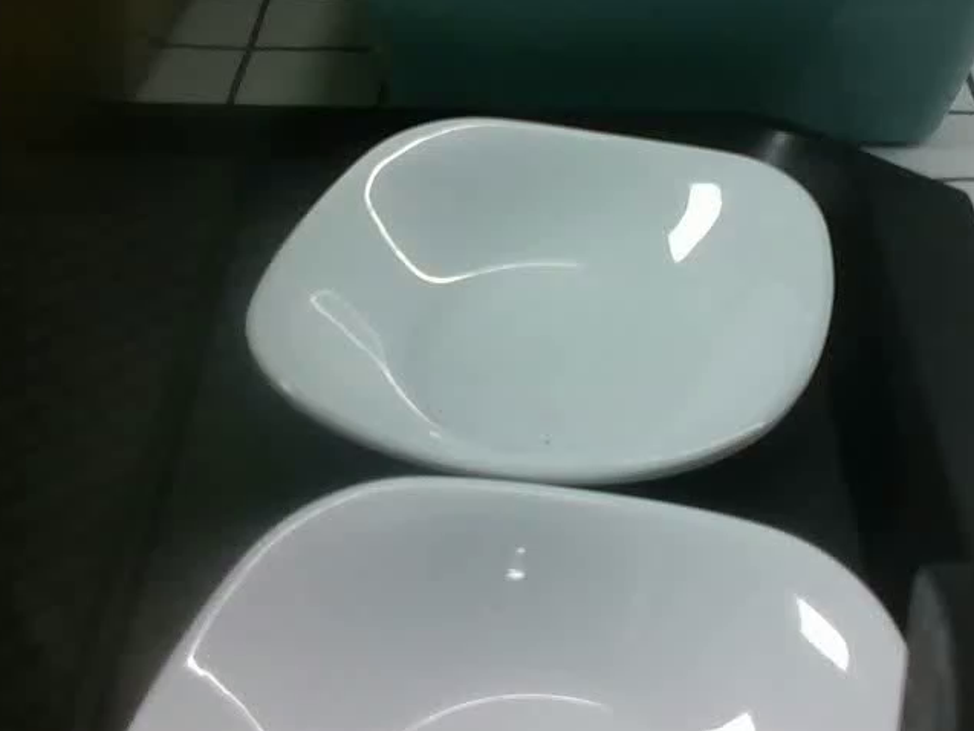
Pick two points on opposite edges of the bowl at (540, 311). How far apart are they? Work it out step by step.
True size: about 12.6 cm
Edges: (269, 265), (822, 344)
Apparent size = sqrt((822 - 269)^2 + (344 - 265)^2) = 559 px
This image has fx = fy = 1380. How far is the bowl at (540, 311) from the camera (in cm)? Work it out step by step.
Distance from the camera = focal length * true size / apparent size = 1380 * 12.6 / 559 = 31.1 cm
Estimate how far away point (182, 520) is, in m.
0.294
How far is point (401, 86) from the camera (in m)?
0.406
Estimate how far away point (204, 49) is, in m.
0.452
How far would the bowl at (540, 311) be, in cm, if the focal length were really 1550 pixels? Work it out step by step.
Distance from the camera = focal length * true size / apparent size = 1550 * 12.6 / 559 = 34.9 cm
